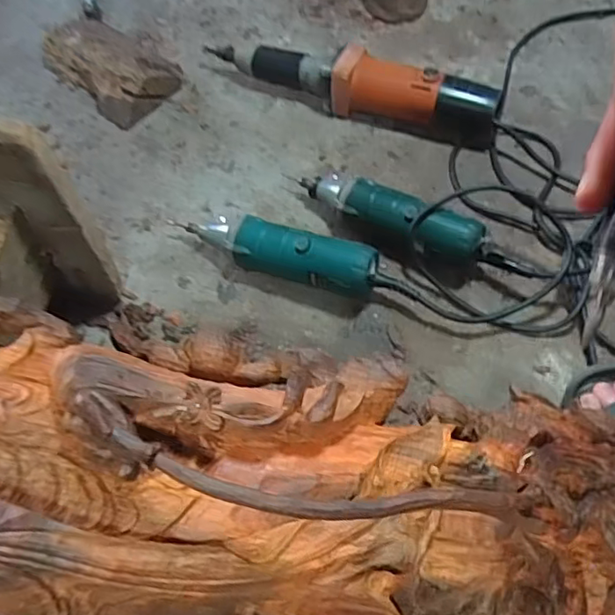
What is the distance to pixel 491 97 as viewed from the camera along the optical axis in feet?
2.216

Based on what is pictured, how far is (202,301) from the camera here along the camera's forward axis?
2.010 ft

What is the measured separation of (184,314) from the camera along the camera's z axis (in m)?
0.605

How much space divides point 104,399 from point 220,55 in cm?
64.0

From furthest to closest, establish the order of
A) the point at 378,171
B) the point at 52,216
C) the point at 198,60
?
1. the point at 198,60
2. the point at 378,171
3. the point at 52,216

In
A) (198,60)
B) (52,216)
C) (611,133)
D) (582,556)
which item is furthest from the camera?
(198,60)

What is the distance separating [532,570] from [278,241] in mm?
382

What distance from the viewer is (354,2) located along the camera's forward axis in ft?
2.930

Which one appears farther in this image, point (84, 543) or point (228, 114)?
point (228, 114)

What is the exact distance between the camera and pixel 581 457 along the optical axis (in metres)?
0.288

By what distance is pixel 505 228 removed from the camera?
25.24 inches

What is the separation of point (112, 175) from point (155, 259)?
150mm

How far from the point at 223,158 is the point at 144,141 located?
0.109 meters

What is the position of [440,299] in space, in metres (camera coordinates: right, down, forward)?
(0.135, -0.008, 0.600)

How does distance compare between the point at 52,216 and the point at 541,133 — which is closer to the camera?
the point at 52,216

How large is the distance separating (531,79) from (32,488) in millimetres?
754

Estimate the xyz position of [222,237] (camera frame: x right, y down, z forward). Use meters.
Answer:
(-0.089, -0.073, 0.620)

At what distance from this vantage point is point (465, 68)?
2.608 feet

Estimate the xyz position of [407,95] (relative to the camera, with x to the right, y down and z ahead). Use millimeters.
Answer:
(117, -248, 691)

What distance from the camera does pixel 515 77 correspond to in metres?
0.772

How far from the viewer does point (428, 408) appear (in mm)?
393

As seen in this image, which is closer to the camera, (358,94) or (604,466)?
(604,466)

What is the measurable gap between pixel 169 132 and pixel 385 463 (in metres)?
0.591
